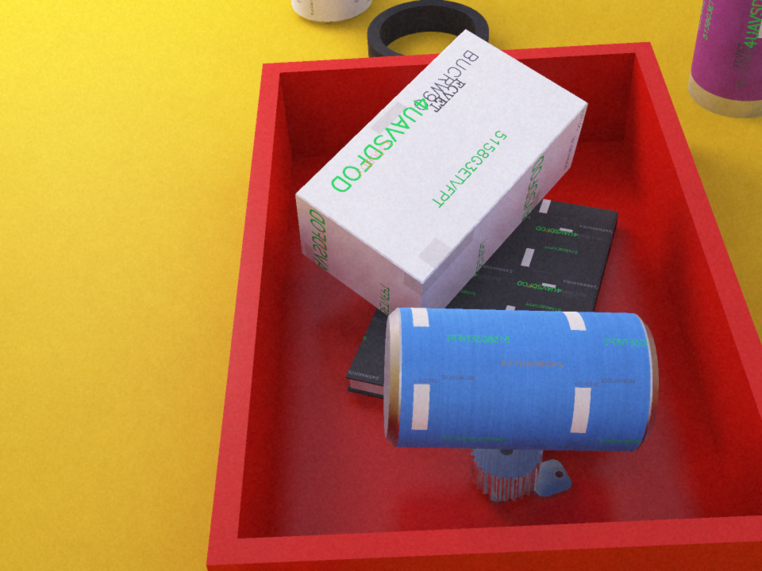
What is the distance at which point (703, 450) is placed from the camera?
558 millimetres

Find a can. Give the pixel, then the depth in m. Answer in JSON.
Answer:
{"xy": [519, 380], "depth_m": 0.473}

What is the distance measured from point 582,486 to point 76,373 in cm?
29.9

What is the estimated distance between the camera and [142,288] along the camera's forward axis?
673 millimetres

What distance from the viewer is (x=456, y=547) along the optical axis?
443 mm

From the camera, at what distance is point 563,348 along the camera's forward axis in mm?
478

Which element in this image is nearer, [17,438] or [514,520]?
[514,520]

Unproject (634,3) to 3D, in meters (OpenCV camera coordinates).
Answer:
(0.212, -0.236, 0.884)

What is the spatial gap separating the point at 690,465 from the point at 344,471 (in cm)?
18.1

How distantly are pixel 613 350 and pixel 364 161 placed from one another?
18.7 centimetres

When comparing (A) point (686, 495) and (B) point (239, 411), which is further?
(A) point (686, 495)

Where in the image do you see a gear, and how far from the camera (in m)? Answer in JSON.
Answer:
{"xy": [506, 472], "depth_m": 0.527}

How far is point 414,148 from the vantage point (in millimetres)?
594

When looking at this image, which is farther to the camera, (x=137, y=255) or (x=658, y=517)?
(x=137, y=255)

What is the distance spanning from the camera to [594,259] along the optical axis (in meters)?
0.647

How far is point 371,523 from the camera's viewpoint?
1.761 feet

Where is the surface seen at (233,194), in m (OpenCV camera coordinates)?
(-0.102, -0.063, 0.734)

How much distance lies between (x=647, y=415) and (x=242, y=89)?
1.533ft

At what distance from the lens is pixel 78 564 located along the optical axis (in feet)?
1.747
